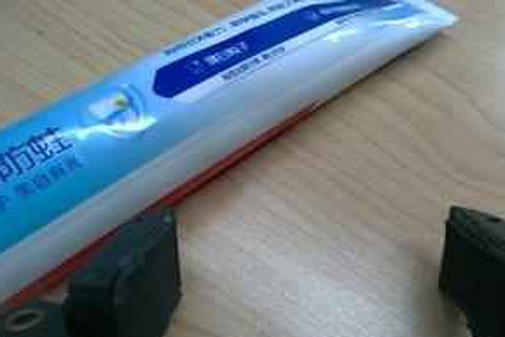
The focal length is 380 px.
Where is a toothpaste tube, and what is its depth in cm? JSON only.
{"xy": [20, 205], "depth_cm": 8.2}
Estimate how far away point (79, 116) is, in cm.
9.2
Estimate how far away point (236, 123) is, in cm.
10.7
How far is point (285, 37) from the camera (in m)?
0.118
